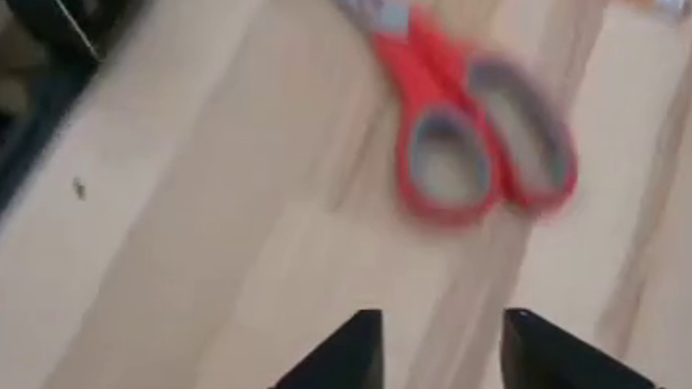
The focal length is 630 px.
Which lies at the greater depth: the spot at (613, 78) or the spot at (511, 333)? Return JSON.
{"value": "spot at (613, 78)"}
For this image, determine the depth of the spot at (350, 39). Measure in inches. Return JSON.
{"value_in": 10.5}
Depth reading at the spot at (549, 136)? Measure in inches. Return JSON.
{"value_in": 9.7}
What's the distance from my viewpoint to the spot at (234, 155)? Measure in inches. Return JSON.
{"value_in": 9.7}
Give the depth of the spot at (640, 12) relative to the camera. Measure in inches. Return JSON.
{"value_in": 10.9}
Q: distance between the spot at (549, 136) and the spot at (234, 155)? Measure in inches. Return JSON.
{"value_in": 4.9}
